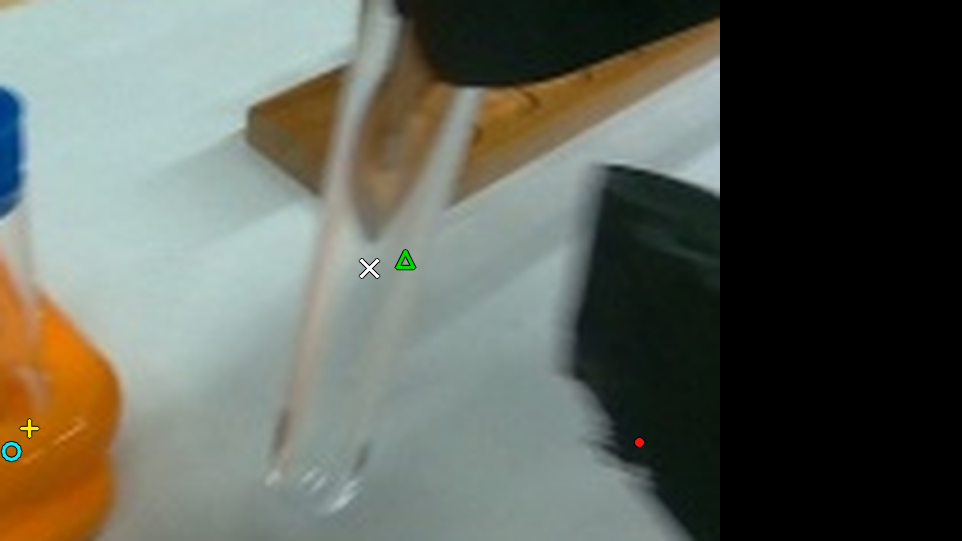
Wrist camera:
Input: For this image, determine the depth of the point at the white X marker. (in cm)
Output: 12.4 cm
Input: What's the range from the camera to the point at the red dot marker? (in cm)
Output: 9.3 cm
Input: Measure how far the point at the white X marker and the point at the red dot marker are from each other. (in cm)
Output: 4.1 cm
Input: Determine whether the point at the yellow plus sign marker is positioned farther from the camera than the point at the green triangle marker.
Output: yep
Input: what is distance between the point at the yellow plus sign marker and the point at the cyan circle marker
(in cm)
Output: 0.6 cm
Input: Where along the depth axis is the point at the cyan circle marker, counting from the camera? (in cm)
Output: 18.7 cm
